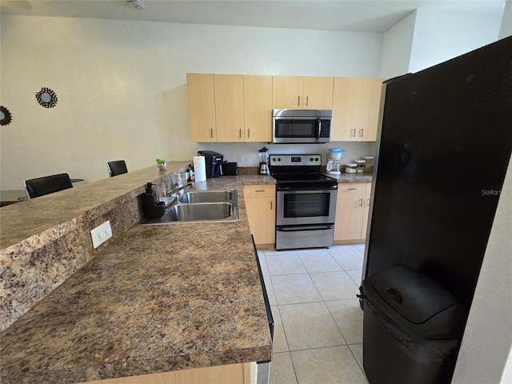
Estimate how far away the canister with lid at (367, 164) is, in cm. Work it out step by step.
Edge pixels: (367, 156), (367, 173)
Physical size ≈ 24.8 cm
Apparent size = 173 - 156 = 17 px
Focal length ≈ 210 px
Distance = focal length × physical size / apparent size = 210 × 24.8 / 17 = 306.4 cm
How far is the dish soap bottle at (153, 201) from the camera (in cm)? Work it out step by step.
Edge pixels: (151, 182), (152, 220)
Physical size ≈ 23.5 cm
Apparent size = √((152 - 151)² + (220 - 182)²) = 38 px
Distance = focal length × physical size / apparent size = 210 × 23.5 / 38 = 129.9 cm
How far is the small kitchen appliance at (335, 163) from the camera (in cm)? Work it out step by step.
Edge pixels: (337, 148), (333, 174)
Physical size ≈ 39.6 cm
Apparent size = √((337 - 333)² + (174 - 148)²) = 26 px
Distance = focal length × physical size / apparent size = 210 × 39.6 / 26 = 319.8 cm
